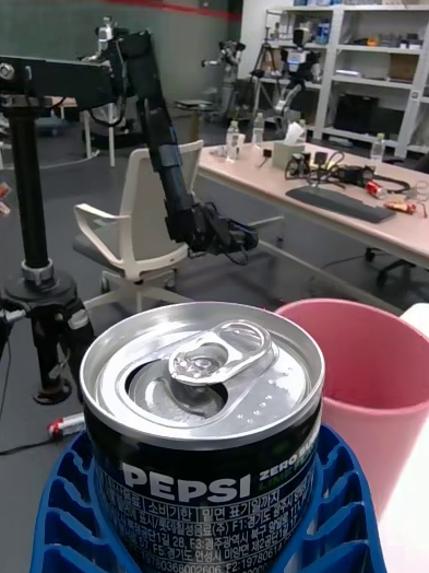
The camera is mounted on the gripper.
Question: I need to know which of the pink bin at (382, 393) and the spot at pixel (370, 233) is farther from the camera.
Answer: the spot at pixel (370, 233)

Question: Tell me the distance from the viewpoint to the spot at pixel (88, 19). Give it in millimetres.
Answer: 6326 mm

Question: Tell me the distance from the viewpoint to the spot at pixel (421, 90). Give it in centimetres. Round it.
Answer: 602 cm

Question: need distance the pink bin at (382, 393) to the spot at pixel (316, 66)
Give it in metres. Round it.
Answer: 6.51 m

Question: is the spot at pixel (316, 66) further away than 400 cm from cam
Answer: yes

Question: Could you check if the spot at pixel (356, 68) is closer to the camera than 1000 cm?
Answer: yes

